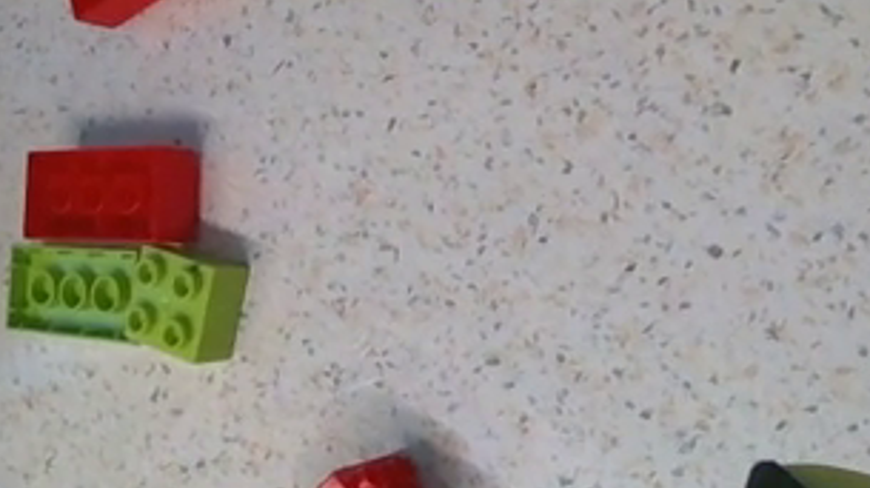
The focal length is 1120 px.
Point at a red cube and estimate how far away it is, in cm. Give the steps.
Position in the image: (92, 192)
Opposite edges: (111, 149), (111, 241)
Size in pixels = 241 - 149 = 92 px
Real size: about 3.1 cm
Distance = focal length * real size / size in pixels = 1120 * 3.1 / 92 = 37.7 cm
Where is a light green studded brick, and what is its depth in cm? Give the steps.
Position in the image: (186, 301)
Opposite edges: (137, 297), (237, 318)
Size in pixels = sqrt((237 - 137)^2 + (318 - 297)^2) = 102 px
Real size: about 3.4 cm
Distance = focal length * real size / size in pixels = 1120 * 3.4 / 102 = 37.3 cm
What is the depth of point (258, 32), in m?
0.377
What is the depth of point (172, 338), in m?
0.356
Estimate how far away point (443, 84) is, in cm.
33.6
